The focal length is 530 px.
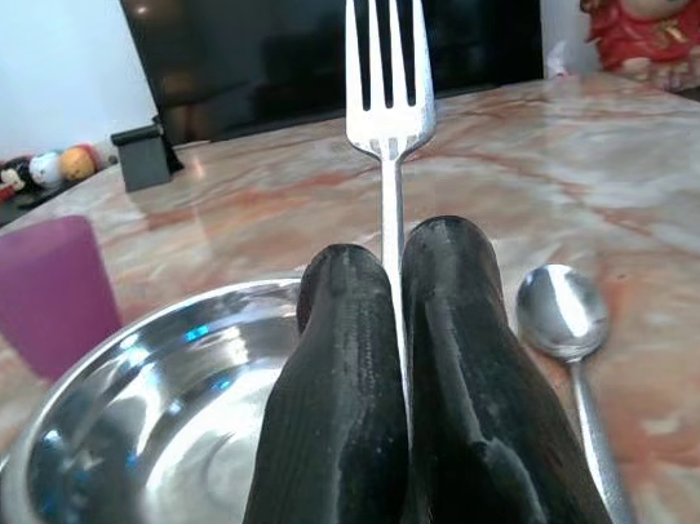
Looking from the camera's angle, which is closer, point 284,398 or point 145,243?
point 284,398

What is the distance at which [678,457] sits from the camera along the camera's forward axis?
18.9 cm

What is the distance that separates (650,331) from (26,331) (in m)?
0.326

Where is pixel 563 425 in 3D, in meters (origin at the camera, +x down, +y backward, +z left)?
(0.020, -0.065, -0.026)

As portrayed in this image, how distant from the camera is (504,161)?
516mm

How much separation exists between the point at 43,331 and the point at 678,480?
30.9cm

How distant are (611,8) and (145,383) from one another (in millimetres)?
1428

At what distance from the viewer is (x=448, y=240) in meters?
0.098

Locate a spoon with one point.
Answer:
[563,314]

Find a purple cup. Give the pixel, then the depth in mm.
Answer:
[39, 291], 285 mm

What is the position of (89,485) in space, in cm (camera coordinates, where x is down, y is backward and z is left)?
(8.4, -19.9, 9.7)

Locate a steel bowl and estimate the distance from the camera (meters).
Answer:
(159, 413), 0.233 meters

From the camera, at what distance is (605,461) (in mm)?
190

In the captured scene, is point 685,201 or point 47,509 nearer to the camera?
point 47,509

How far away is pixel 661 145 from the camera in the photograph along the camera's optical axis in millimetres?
472

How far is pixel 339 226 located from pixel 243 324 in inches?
8.35

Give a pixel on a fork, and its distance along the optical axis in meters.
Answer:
(390, 128), 0.134 meters

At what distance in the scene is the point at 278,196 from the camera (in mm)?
569

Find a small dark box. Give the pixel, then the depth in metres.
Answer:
(146, 154), 0.738 metres

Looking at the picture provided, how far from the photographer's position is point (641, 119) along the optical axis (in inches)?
21.78

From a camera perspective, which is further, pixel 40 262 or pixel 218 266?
pixel 218 266

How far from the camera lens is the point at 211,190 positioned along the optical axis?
65.2 centimetres
